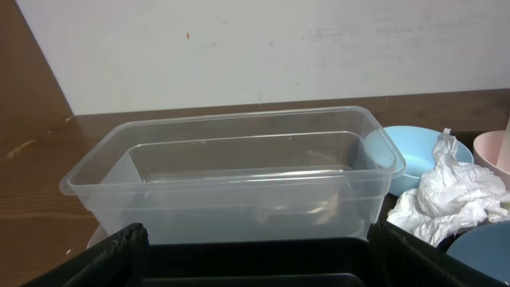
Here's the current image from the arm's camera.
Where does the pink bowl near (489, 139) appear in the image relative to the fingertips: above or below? above
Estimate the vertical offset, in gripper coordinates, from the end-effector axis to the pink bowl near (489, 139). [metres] 0.069 down
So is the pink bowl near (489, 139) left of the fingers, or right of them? right
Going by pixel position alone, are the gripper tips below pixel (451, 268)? no
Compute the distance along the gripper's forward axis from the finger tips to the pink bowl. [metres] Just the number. 0.232
